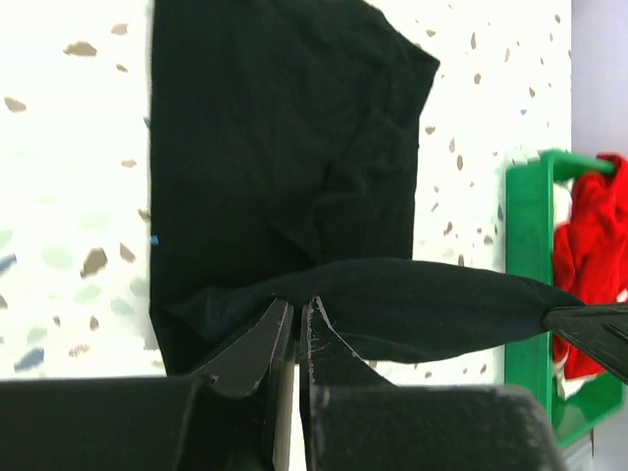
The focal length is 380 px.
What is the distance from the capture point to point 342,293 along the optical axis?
17.2 cm

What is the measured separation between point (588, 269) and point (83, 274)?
0.539 m

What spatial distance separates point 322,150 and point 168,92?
12.9 centimetres

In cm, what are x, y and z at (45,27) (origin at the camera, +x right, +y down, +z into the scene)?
(-16.4, -12.6, 22.6)

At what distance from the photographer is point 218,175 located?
0.281 meters

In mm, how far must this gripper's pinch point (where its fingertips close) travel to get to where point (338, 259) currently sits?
191

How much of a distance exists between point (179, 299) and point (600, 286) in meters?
0.499

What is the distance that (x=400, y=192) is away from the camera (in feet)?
1.241

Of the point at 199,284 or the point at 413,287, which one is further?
the point at 199,284

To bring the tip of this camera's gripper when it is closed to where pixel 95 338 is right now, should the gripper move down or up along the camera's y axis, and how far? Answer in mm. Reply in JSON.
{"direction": "down", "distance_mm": 39}

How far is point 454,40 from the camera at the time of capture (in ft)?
1.448

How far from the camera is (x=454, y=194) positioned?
44.4 cm

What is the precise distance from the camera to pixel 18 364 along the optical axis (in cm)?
22.1

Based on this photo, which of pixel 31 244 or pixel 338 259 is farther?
pixel 338 259

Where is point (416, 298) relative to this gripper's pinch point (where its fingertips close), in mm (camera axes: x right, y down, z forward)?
(61, 9, 63)

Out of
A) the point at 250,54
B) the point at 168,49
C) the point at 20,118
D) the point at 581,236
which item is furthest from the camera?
the point at 581,236

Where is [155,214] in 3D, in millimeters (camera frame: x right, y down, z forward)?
(-112, -17, 260)

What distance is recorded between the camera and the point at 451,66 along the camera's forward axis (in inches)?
17.27

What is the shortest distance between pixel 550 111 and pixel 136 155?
58.2cm

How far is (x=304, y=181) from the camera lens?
320 mm

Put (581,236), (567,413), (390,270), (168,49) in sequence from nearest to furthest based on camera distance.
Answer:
(390,270) → (168,49) → (581,236) → (567,413)

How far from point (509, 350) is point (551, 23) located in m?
0.486

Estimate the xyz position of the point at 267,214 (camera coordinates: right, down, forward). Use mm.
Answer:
(-42, -19, 302)

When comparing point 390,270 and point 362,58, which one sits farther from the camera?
point 362,58

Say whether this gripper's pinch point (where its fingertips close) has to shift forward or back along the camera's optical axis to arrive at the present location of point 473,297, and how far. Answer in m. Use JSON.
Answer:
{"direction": "forward", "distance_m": 0.093}

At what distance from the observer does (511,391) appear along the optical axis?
0.111 ft

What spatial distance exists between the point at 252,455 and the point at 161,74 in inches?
10.61
